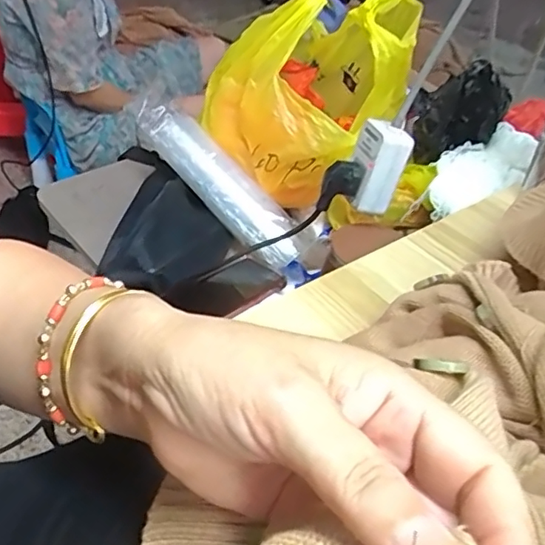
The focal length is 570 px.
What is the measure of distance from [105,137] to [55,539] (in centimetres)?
124.2

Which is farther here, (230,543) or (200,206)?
(200,206)

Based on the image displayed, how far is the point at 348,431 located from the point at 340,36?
0.751 m

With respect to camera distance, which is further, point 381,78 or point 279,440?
point 381,78

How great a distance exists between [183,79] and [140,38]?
2.145ft

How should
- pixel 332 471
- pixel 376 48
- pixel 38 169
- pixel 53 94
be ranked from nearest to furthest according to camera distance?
pixel 332 471 → pixel 376 48 → pixel 53 94 → pixel 38 169

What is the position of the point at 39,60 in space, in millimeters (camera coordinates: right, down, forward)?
(-513, -468, 1235)

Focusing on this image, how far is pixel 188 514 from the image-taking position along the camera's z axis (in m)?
0.216

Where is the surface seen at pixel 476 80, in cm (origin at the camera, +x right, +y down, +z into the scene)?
(23.7, -22.4, 69.3)

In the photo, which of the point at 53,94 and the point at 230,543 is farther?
the point at 53,94

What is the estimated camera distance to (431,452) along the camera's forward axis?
167mm

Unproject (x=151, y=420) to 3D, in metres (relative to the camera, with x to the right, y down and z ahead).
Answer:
(-0.041, 0.051, 0.192)

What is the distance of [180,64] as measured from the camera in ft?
5.232

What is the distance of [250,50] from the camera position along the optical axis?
785mm

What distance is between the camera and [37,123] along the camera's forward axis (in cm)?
147.8

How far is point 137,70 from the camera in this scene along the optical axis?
5.175ft

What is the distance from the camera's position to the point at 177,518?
21.8 centimetres

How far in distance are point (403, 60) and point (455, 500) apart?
1.955 feet

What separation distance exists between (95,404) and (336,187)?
437 mm

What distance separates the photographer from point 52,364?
250 millimetres

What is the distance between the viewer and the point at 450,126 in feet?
2.391

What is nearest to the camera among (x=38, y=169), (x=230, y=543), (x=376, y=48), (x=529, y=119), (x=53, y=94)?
(x=230, y=543)

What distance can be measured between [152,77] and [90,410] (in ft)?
4.883
